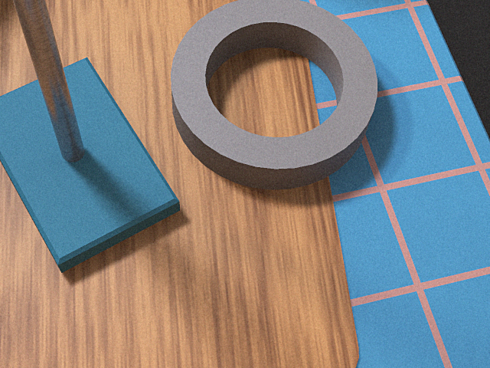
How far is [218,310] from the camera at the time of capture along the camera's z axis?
1.317ft

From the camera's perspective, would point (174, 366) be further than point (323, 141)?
No

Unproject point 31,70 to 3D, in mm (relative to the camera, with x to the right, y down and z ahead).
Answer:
(-123, -65, 461)

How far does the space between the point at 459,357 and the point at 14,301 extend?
0.22 meters

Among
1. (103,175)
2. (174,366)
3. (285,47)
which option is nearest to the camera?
(174,366)

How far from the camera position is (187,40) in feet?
1.47

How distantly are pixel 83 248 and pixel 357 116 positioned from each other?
16.0 cm

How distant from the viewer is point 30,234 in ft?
1.36

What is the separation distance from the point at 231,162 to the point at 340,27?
0.351 feet

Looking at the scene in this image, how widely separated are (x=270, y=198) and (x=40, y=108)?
134mm

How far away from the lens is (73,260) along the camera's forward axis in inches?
15.75

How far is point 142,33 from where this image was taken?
1.566ft

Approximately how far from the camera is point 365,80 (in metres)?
0.44

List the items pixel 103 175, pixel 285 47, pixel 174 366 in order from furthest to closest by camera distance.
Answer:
pixel 285 47 → pixel 103 175 → pixel 174 366

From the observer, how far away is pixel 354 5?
0.50 m

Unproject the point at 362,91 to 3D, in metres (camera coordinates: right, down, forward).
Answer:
(0.064, -0.050, 0.437)

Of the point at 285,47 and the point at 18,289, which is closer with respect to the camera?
the point at 18,289

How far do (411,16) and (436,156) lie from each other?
0.10 metres

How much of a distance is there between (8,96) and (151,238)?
0.365 feet

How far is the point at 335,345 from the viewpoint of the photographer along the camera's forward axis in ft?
1.30

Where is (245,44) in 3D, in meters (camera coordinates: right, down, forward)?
(0.000, -0.082, 0.469)

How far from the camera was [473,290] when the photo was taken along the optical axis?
41.4cm

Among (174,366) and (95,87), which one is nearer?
(174,366)
